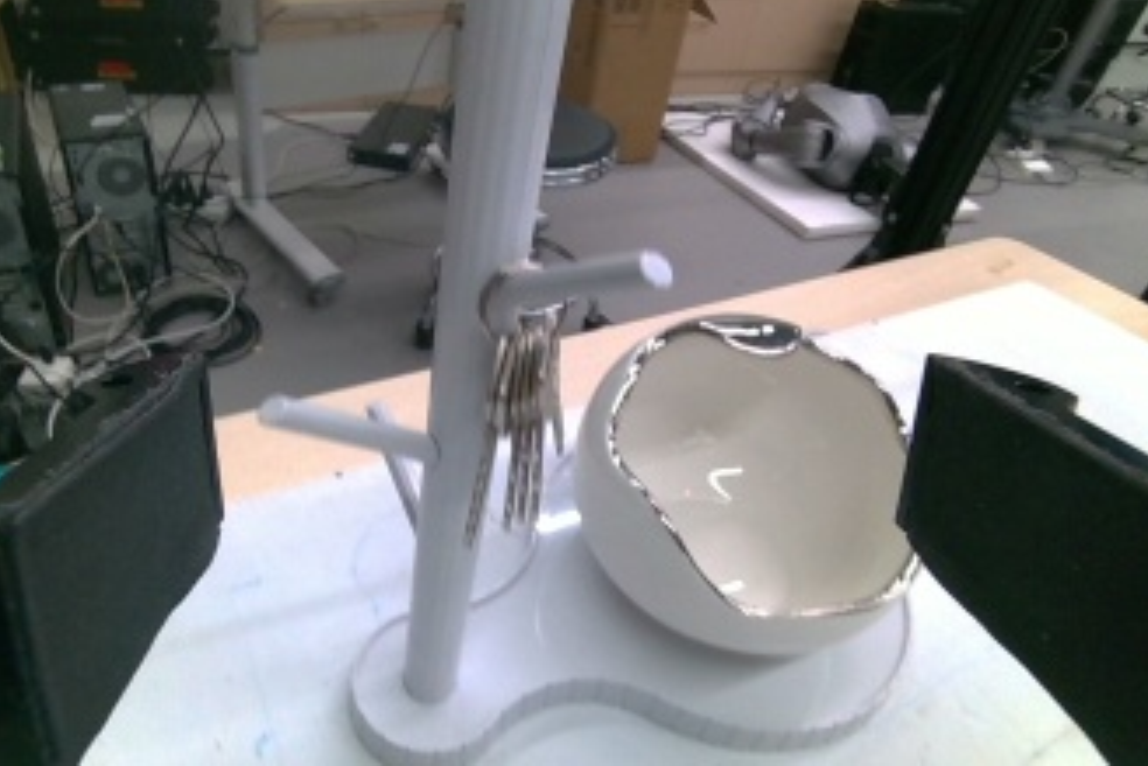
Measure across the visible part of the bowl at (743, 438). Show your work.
Actual span ~ 12.2 cm
Opposite edges: (727, 320), (756, 651)
Span in the image = sqrt((756 - 727)**2 + (651 - 320)**2) = 332 px
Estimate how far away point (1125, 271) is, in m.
2.26
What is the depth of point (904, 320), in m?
0.56
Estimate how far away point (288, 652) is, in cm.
29.6
